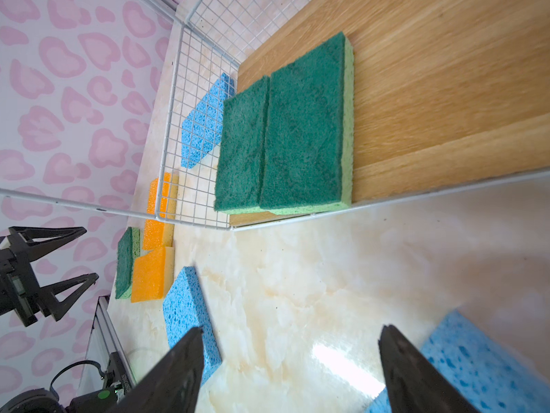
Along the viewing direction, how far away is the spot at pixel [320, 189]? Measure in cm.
14.9 cm
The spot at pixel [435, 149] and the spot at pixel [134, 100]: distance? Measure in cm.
71.4 cm
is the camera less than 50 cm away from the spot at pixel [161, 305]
yes
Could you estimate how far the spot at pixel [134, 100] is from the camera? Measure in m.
0.626 m
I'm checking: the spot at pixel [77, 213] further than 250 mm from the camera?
yes
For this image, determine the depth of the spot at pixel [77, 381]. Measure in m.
0.630 m
